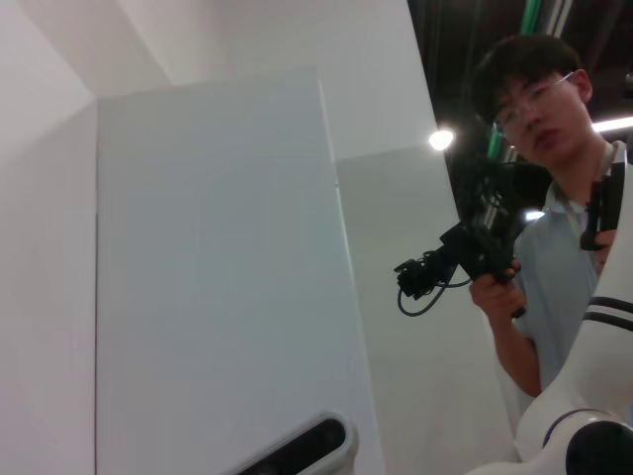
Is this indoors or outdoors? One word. Indoors
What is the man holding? He is holding a black handheld device with a cable on it.
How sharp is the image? The image is somewhat soft and hazy, with low contrast.
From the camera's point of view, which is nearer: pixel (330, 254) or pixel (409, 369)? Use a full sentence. When pixel (330, 254) and pixel (409, 369) are compared by distance to the camera, the closer is pixel (330, 254).
